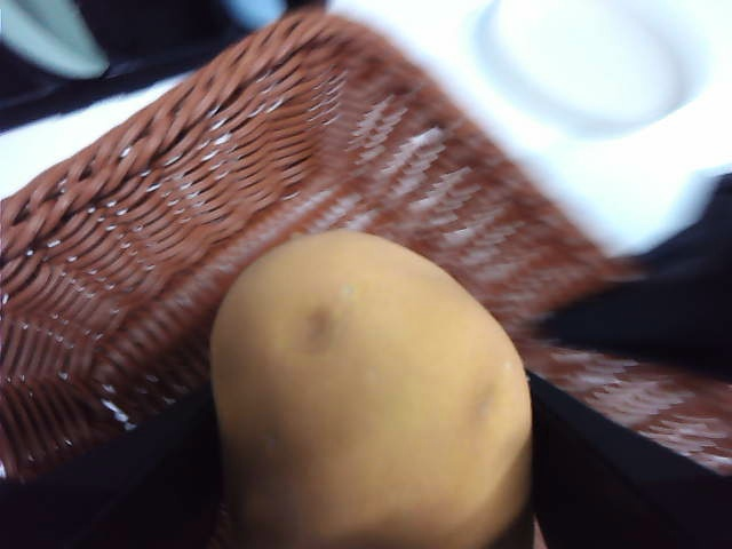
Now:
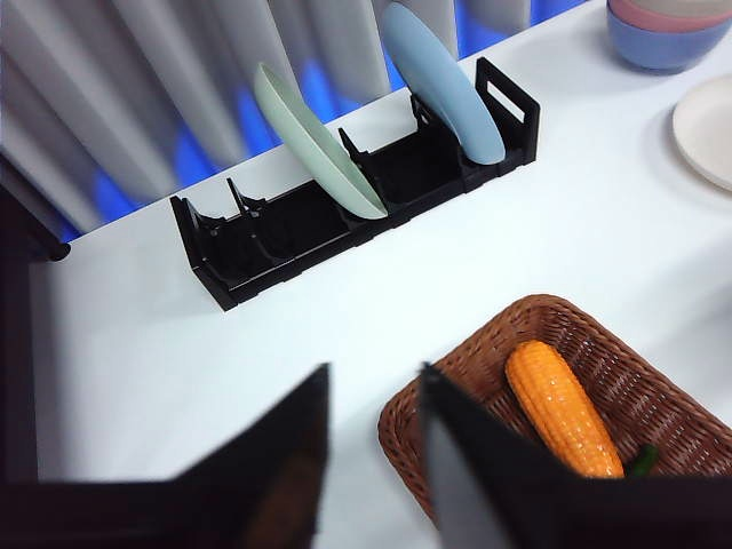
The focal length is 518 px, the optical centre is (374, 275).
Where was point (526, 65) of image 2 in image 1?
out of view
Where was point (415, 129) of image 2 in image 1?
out of view
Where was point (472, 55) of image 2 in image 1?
out of view
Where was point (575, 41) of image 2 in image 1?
out of view
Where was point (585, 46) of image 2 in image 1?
out of view
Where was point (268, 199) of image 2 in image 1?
out of view
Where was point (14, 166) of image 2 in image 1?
out of view
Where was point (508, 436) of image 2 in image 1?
on the gripper
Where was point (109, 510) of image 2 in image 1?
on the gripper
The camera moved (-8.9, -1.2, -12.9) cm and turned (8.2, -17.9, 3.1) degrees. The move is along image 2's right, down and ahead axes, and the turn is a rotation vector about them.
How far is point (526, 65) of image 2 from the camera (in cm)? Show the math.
Match in image 1: out of view, so can't triangulate
Depth by eye ≈ 74.3 cm
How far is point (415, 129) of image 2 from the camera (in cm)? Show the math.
Match in image 1: out of view, so can't triangulate
Depth by eye ≈ 71.0 cm
